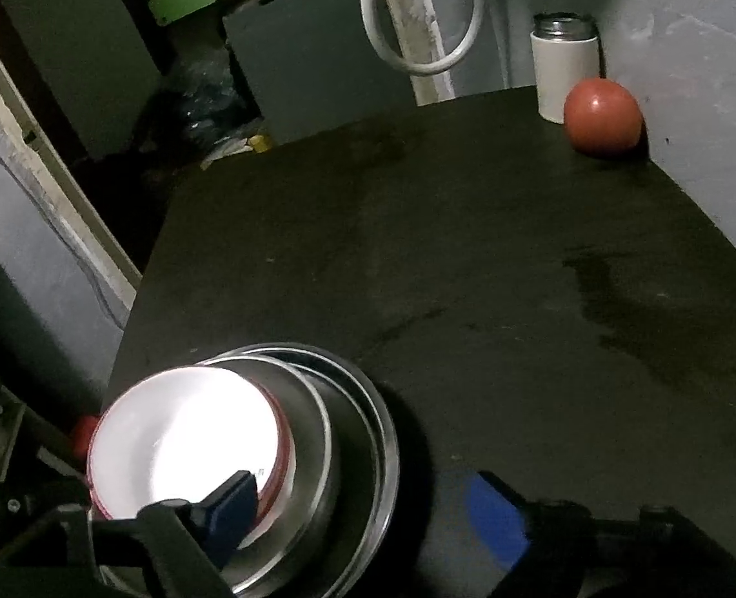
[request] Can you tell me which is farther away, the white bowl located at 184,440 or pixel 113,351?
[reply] pixel 113,351
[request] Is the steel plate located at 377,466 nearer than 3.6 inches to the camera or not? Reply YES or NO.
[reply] NO
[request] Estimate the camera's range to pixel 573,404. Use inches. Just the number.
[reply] 9.0
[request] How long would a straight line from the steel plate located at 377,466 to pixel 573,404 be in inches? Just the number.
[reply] 4.2
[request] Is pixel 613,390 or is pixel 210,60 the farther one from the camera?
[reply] pixel 210,60
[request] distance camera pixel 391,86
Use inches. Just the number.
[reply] 43.5
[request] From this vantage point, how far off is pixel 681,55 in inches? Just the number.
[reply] 10.6
